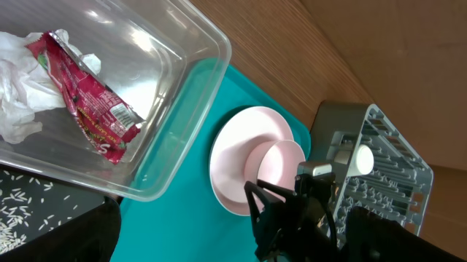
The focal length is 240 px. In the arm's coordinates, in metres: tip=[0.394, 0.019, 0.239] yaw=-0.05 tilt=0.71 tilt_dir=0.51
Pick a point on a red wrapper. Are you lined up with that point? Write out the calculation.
Red wrapper: pixel (103, 113)
Spot straight below the gripper: (121, 144)
Offset right in the picture ≈ -0.018 m
Offset up in the picture ≈ 0.034 m
Picture right, in the arm's axes = (cos(yaw), sin(yaw)) = (cos(-0.05), sin(-0.05)) = (0.999, -0.050)
Picture up, in the arm's axes = (-sin(yaw), cos(yaw)) = (0.050, 0.999)
Move = offset right × picture right + offset up × picture up = -0.018 × (0.999, -0.050) + 0.034 × (0.050, 0.999) = (-0.016, 0.035) m
Goal = tip + move = (0.394, 0.019) + (-0.016, 0.035) = (0.378, 0.054) m
Distance to move = √((-0.016)² + 0.035²) = 0.038 m
Lined up (within 0.02 m)? 0.038 ≥ 0.02, so no
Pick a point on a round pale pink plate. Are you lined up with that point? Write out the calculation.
Round pale pink plate: pixel (257, 126)
Spot straight below the gripper: (121, 144)
Offset right in the picture ≈ 0.221 m
Offset up in the picture ≈ 0.010 m
Picture right, in the arm's axes = (cos(yaw), sin(yaw)) = (cos(-0.05), sin(-0.05)) = (0.999, -0.050)
Picture up, in the arm's axes = (-sin(yaw), cos(yaw)) = (0.050, 0.999)
Move = offset right × picture right + offset up × picture up = 0.221 × (0.999, -0.050) + 0.010 × (0.050, 0.999) = (0.221, -0.001) m
Goal = tip + move = (0.394, 0.019) + (0.221, -0.001) = (0.615, 0.018) m
Distance to move = √(0.221² + (-0.001)²) = 0.221 m
Lined up (within 0.02 m)? 0.221 ≥ 0.02, so no
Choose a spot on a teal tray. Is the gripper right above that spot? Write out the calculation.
Teal tray: pixel (180, 228)
Spot straight below the gripper: (121, 144)
Offset right in the picture ≈ 0.081 m
Offset up in the picture ≈ -0.139 m
Picture right, in the arm's axes = (cos(yaw), sin(yaw)) = (cos(-0.05), sin(-0.05)) = (0.999, -0.050)
Picture up, in the arm's axes = (-sin(yaw), cos(yaw)) = (0.050, 0.999)
Move = offset right × picture right + offset up × picture up = 0.081 × (0.999, -0.050) + (-0.139) × (0.050, 0.999) = (0.074, -0.143) m
Goal = tip + move = (0.394, 0.019) + (0.074, -0.143) = (0.468, -0.124) m
Distance to move = √(0.074² + (-0.143)²) = 0.161 m
Lined up (within 0.02 m)? 0.161 ≥ 0.02, so no
